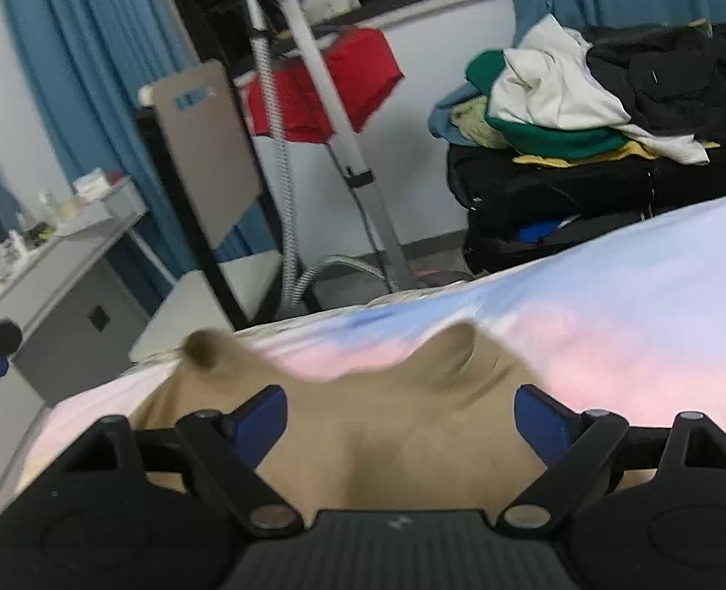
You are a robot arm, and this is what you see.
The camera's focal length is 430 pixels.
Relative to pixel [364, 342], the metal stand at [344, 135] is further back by 50.6cm.
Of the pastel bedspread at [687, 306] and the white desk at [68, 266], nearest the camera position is the pastel bedspread.
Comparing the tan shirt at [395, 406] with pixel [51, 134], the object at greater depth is pixel [51, 134].
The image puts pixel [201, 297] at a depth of 121.7cm.
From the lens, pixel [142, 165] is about 167.3cm away.
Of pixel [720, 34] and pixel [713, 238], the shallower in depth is pixel [713, 238].
